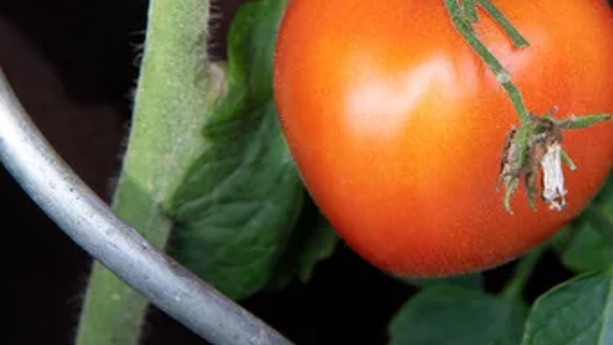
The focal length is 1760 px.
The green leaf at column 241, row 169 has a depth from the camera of 41.6 cm.
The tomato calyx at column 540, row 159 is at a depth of 33.0 cm.
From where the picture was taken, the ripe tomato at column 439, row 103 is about 34.7 cm away.
